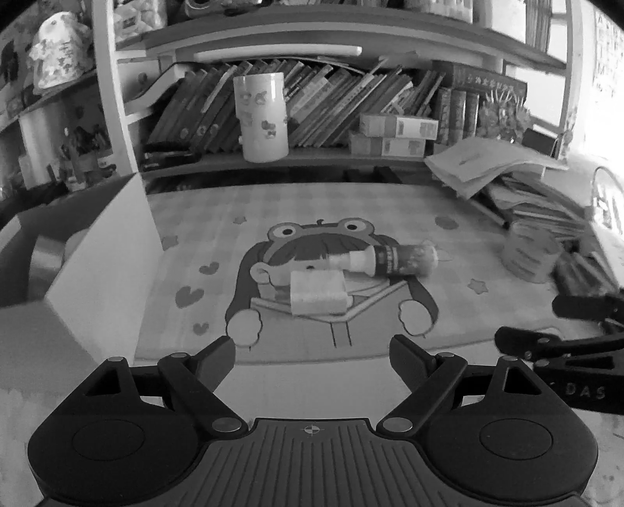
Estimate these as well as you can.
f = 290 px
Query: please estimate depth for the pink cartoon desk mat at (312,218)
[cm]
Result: Approx. 40.7cm.
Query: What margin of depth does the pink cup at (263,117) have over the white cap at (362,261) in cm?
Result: Approx. 14.4cm.
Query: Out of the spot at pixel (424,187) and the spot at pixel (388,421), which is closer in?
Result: The spot at pixel (388,421).
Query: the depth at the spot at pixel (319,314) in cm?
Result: Approx. 26.8cm.
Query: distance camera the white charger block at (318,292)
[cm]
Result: Approx. 25.5cm.
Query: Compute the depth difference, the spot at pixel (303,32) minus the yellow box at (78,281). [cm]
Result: Approx. 31.4cm.
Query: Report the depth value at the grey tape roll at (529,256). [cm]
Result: Approx. 28.0cm.
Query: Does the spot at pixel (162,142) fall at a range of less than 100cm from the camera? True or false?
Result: True.
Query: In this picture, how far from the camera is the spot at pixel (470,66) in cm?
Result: Approx. 44.1cm.
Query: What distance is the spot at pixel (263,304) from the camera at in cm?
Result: Approx. 28.0cm.
